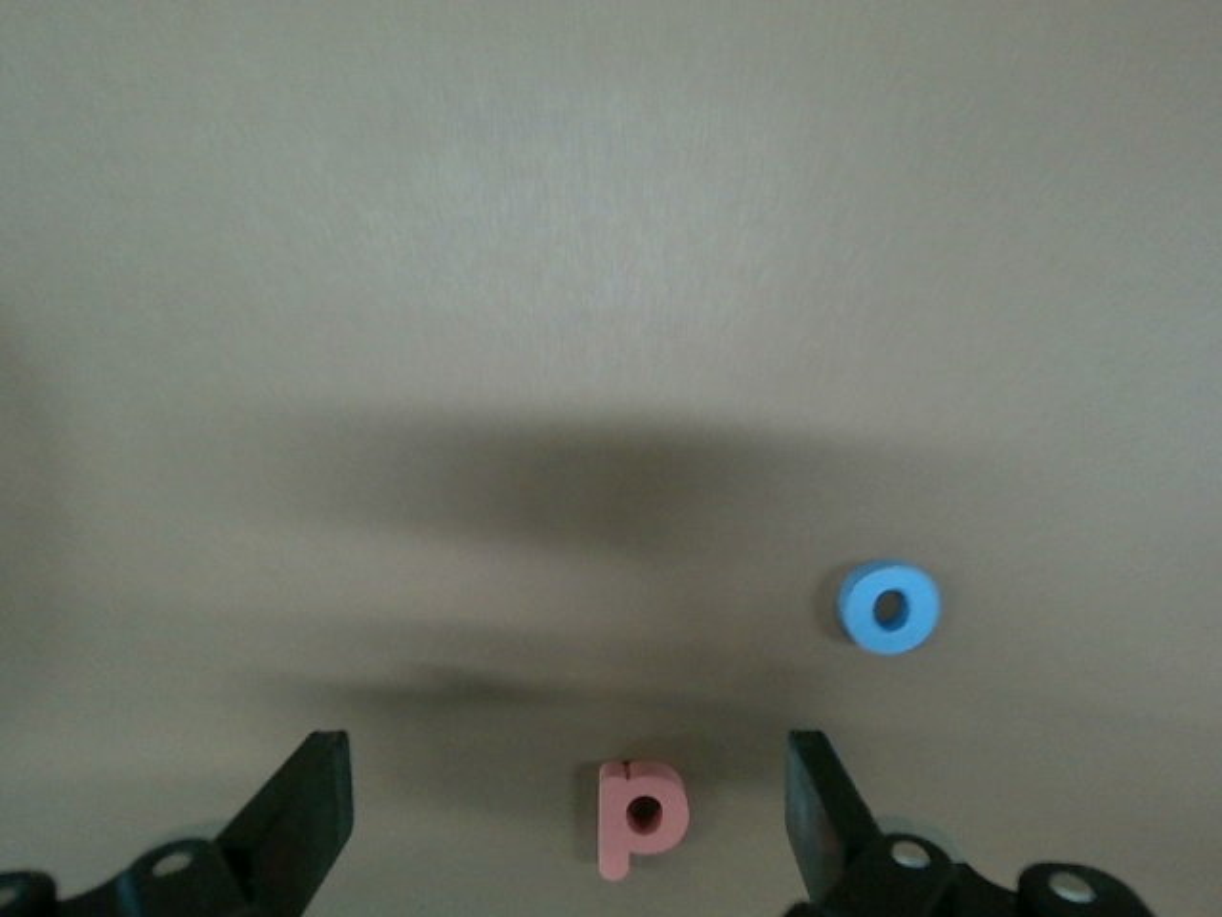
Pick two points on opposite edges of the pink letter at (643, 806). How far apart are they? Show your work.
Real size ≈ 2.6 cm
Edges: (643, 763), (643, 854)
Apparent size = 854 − 763 = 91 px
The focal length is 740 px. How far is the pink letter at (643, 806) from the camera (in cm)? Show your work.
Distance from the camera = focal length × real size / apparent size = 740 × 2.6 / 91 = 21.1 cm
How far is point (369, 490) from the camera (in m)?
0.193
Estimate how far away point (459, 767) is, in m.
0.206
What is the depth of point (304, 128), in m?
0.178
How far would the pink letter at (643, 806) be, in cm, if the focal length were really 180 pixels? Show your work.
Distance from the camera = focal length × real size / apparent size = 180 × 2.6 / 91 = 5.1 cm
